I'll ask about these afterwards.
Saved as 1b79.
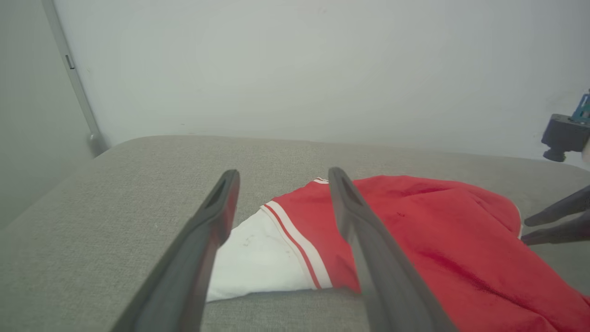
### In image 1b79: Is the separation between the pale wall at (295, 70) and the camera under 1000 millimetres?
Yes

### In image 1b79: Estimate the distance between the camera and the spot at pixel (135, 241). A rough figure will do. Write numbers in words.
Two hundred thirty-seven millimetres

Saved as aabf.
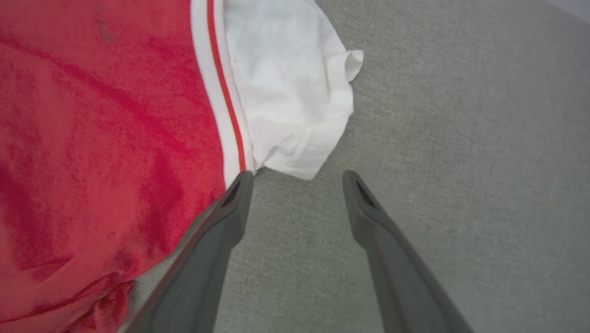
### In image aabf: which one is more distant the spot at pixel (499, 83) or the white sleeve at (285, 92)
The spot at pixel (499, 83)

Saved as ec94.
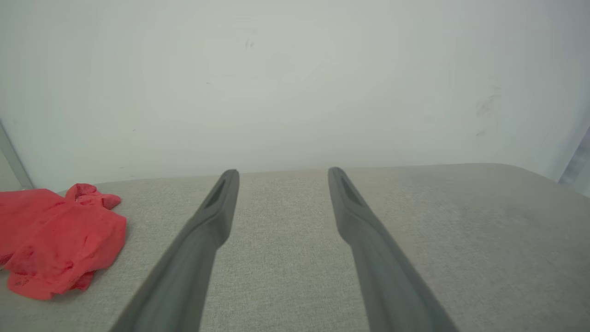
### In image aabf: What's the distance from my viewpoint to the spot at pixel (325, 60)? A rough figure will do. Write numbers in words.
One hundred forty-two millimetres

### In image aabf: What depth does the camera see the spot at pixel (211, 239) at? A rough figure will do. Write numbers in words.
Seventy-three millimetres

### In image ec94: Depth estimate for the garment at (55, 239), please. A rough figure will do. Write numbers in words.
Two hundred thirty-six millimetres

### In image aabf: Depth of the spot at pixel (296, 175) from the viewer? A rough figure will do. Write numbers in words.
One hundred thirty-four millimetres

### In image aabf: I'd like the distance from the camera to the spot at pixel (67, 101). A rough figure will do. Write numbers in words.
One hundred thirty-nine millimetres

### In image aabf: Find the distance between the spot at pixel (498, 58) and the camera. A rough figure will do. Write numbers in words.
One hundred eighty-seven millimetres

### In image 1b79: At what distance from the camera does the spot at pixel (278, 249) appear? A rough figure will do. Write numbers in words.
Two hundred eighteen millimetres

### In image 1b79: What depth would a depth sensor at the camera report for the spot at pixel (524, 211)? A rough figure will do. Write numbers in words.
Three hundred eighteen millimetres

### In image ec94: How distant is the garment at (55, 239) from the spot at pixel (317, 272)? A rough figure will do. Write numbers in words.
Two hundred ninety-four millimetres

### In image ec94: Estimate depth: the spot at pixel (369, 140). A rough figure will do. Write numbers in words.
Six hundred ninety-three millimetres

